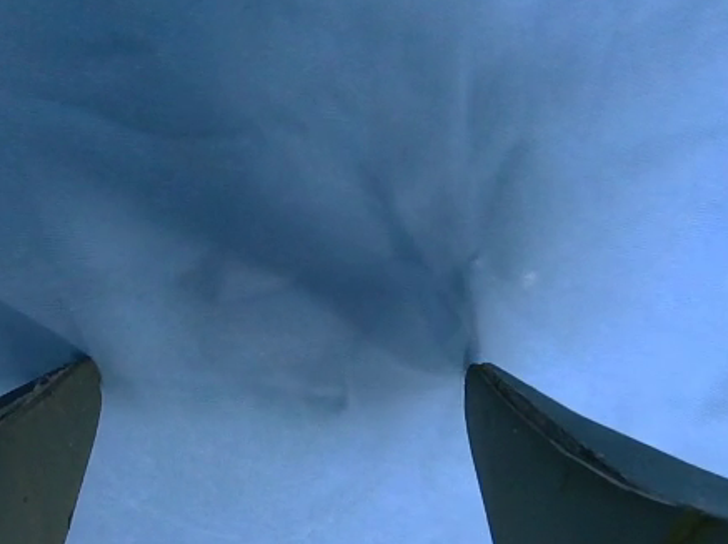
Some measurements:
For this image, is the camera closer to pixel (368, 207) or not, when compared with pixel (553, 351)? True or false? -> True
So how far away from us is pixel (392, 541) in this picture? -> Approx. 18.3 cm
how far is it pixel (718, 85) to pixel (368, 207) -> Approx. 6.9 cm
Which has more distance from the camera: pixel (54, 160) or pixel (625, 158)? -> Pixel (625, 158)
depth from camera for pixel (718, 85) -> Approx. 12.8 cm
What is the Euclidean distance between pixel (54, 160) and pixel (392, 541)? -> Approx. 13.5 cm
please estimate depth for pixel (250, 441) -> Approx. 16.0 cm
